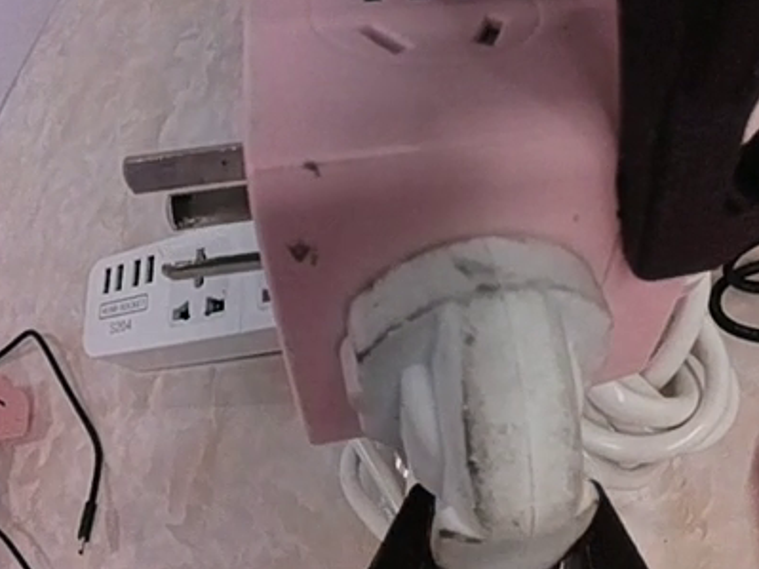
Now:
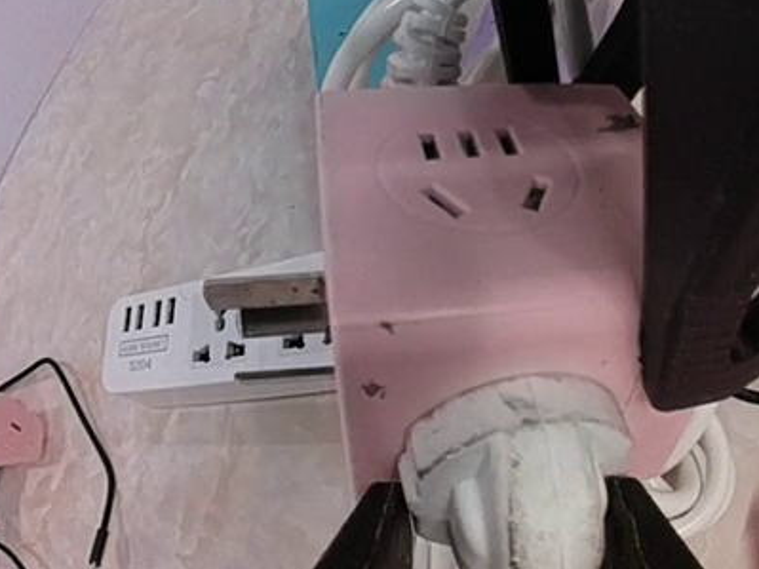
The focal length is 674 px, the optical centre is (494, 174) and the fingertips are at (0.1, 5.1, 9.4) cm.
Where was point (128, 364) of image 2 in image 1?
[108, 326]
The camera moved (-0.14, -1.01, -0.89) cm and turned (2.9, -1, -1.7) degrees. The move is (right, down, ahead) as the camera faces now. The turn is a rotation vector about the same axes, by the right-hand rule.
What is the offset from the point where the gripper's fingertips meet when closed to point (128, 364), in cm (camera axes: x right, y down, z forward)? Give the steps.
In image 1: (108, 326)
Lens distortion: too large to triangulate
Estimated depth ≈ 26.7 cm
Right of the camera ≈ -16.7 cm
Down from the camera ≈ 8.6 cm
From the fingertips = (right, down, depth) - fingertips = (-16.7, 8.6, 26.7) - (0.1, 5.1, 9.4) = (-16.8, 3.5, 17.3) cm
Between the fingers? no
